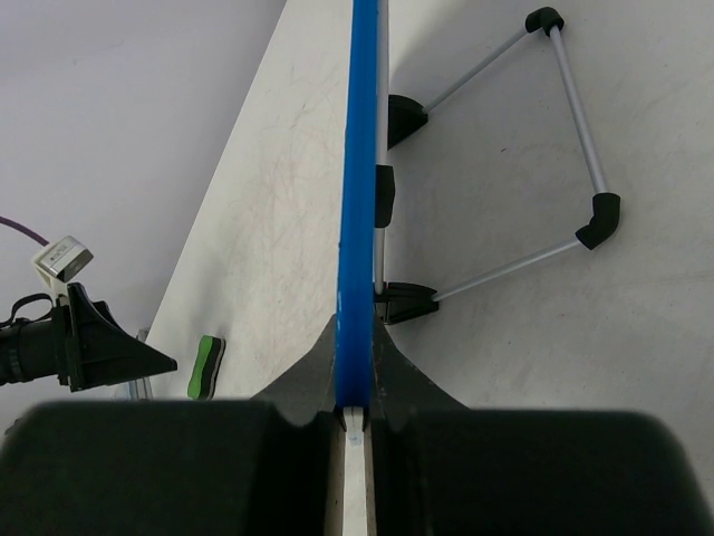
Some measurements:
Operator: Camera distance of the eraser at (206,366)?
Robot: About 48.4 cm
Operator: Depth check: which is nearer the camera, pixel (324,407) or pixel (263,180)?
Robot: Pixel (324,407)
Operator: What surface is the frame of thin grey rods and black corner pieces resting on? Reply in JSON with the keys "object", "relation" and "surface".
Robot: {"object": "frame of thin grey rods and black corner pieces", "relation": "on", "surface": "white table"}
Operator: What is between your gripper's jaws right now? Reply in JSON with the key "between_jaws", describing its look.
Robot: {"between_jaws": "long, thin blue strip"}
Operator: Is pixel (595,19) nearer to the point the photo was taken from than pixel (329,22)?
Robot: Yes
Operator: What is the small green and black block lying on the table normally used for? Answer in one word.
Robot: Erasing
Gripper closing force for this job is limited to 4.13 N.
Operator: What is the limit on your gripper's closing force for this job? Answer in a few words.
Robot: 4.13 N
